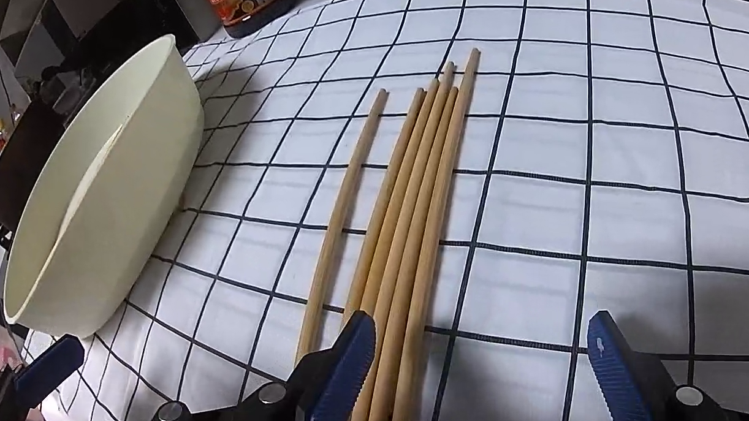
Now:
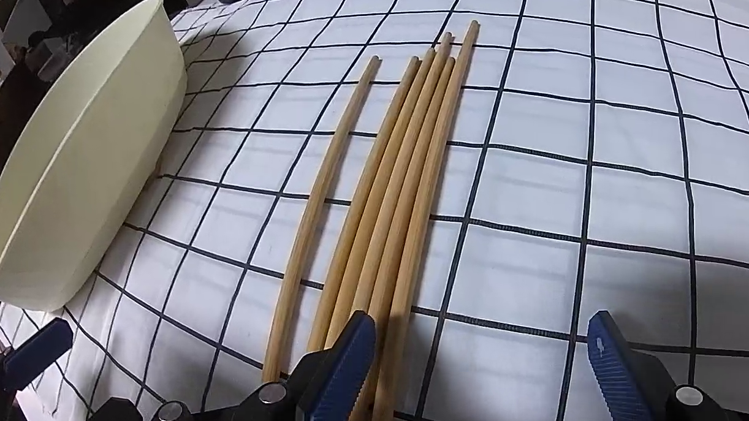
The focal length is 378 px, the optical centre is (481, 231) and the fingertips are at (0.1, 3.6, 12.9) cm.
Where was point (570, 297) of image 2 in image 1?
[572, 311]
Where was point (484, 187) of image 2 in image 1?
[489, 211]
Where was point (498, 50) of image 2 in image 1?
[499, 76]
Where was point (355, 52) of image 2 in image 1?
[364, 85]
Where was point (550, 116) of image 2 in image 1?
[549, 139]
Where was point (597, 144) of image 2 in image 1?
[596, 163]
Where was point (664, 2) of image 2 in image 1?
[658, 13]
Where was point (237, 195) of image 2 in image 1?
[260, 227]
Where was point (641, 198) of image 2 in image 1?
[640, 214]
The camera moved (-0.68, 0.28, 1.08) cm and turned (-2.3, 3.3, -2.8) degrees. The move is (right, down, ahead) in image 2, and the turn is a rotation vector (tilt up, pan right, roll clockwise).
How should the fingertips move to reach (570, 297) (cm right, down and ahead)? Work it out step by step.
In image 1: (572, 311)
Lens distortion: small
Corrected for the turn = (572, 311) rotated by (2.3, -3.3, 2.8) degrees = (545, 298)
Shift in x = 545 - 570 = -25 px
Pixels from centre = 545 - 481 = 64 px
Depth = (focal length * move right - pixels from centre * move ahead) / shift = (378 * (-0.68) - 64 * 1.08) / (-25) = (-257.04 - 69.12) / (-25) = -326.16 / (-25) = 13.0 cm
Right of the camera = (x - centre x) * depth / focal length = (570 - 481) * 13.0 / 378 = 3.1 cm
Down from the camera = (y - centre y) * depth / focal length = (297 - 231) * 13.0 / 378 = 2.3 cm
From the fingertips = (right, down, depth) - fingertips = (3.1, 2.3, 13.0) - (0.1, 3.6, 12.9) = (3.0, -1.3, 0.1) cm
Would the fingertips close on that exact spot? maybe
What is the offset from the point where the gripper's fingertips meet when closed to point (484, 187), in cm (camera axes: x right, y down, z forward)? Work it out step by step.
In image 1: (489, 211)
Lens distortion: small
Corrected for the turn = (489, 211) rotated by (2.3, -3.3, 2.8) degrees = (469, 196)
Shift in x = 469 - 484 = -15 px
Pixels from centre = 469 - 481 = -12 px
Depth = (focal length * move right - pixels from centre * move ahead) / shift = (378 * (-0.68) - (-12) * 1.08) / (-15) = (-257.04 - (-12.96)) / (-15) = -244.08 / (-15) = 16.3 cm
Right of the camera = (x - centre x) * depth / focal length = (484 - 481) * 16.3 / 378 = 0.1 cm
Down from the camera = (y - centre y) * depth / focal length = (187 - 231) * 16.3 / 378 = -1.9 cm
From the fingertips = (right, down, depth) - fingertips = (0.1, -1.9, 16.3) - (0.1, 3.6, 12.9) = (0.0, -5.5, 3.4) cm
Would the fingertips close on that exact spot? no
